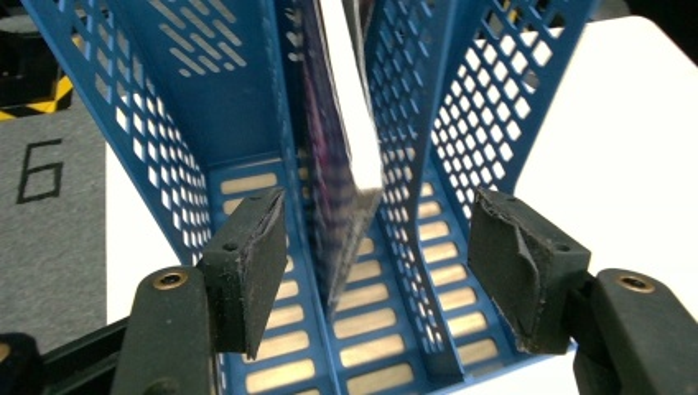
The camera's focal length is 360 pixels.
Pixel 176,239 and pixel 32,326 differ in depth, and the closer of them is pixel 176,239.
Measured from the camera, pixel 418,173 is 10 inches away.
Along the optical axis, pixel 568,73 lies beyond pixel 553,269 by 17 inches.
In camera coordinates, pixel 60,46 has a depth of 5 inches.
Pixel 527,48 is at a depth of 9 inches.
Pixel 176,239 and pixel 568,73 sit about 21 inches from each other.
